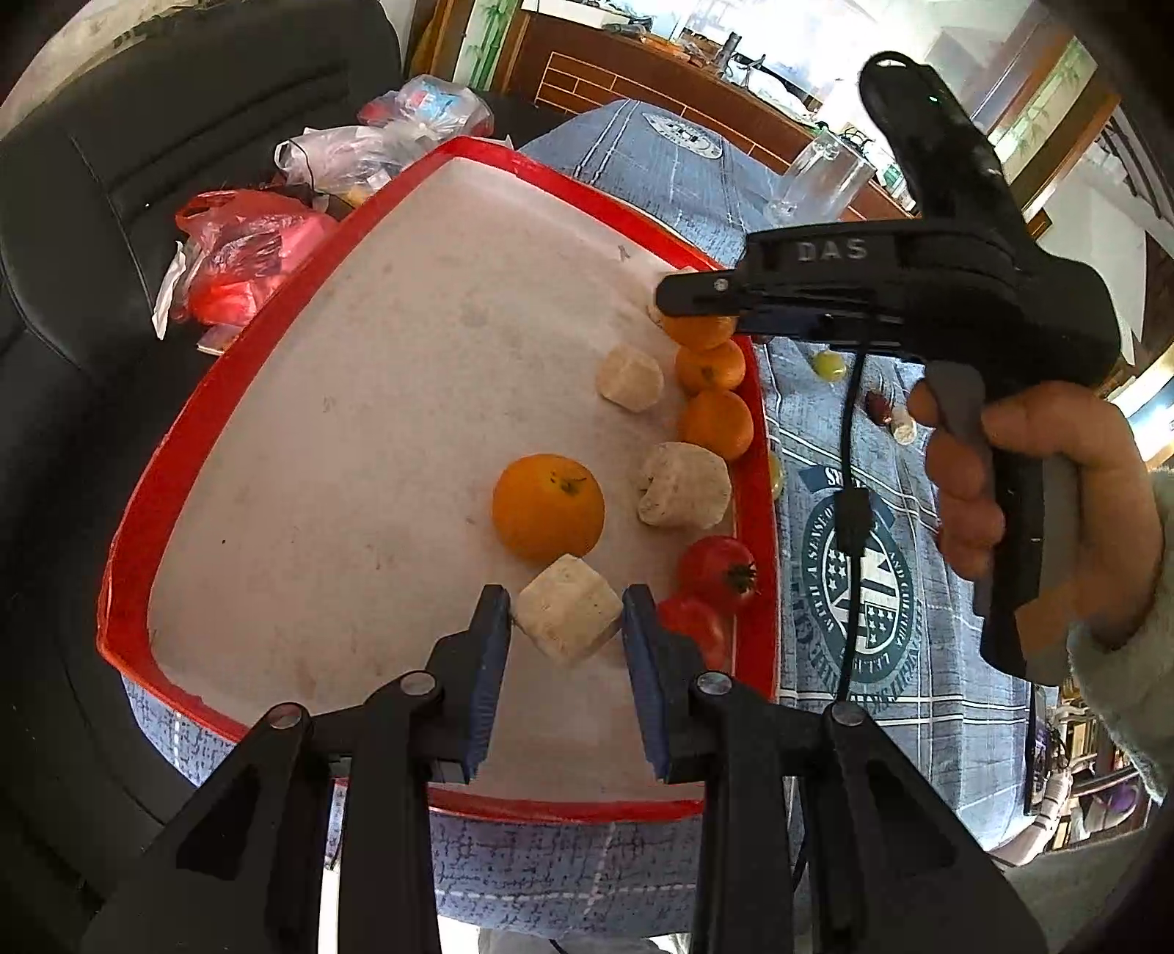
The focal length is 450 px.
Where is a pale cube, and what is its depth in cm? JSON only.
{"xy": [566, 608], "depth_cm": 11.1}
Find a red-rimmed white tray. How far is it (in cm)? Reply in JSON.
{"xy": [191, 414], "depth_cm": 9.4}
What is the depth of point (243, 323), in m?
0.48
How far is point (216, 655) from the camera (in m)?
0.09
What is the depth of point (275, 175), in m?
0.54
